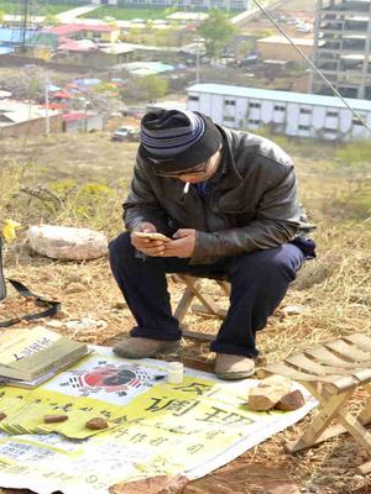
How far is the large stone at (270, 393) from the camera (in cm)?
295.9
